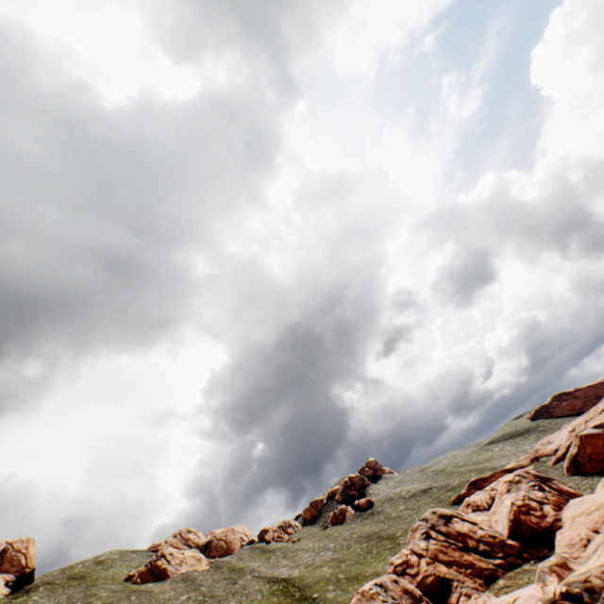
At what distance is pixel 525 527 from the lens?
126ft

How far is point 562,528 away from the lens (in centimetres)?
3612

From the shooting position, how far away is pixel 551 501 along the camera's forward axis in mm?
40906

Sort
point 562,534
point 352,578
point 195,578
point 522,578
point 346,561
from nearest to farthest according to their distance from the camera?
point 522,578
point 562,534
point 352,578
point 346,561
point 195,578

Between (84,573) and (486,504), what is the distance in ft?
304

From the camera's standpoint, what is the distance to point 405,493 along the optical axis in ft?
260

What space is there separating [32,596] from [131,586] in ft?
63.1

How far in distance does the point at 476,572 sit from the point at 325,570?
1134 inches

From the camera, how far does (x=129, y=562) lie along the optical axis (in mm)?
78250

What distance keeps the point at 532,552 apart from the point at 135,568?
8722 centimetres

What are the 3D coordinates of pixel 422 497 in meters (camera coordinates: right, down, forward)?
(28.79, 46.85, 72.25)

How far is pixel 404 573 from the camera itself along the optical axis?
37875 mm

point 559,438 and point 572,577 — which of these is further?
point 559,438

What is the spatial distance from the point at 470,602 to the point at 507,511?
559 inches

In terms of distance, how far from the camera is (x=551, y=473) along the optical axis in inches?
2222

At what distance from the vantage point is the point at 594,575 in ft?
83.1

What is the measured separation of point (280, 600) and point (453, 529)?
98.3ft

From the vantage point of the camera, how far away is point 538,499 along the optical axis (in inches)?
1640

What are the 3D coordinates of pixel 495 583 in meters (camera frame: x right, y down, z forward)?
(21.83, 31.72, 34.00)

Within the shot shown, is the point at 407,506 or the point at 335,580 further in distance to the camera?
the point at 407,506

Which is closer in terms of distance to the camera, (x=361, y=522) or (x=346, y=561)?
(x=346, y=561)

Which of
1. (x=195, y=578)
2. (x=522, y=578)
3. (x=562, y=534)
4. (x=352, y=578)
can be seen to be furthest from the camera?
(x=195, y=578)

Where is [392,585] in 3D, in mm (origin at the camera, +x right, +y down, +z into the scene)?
(9597, 30197, 32156)
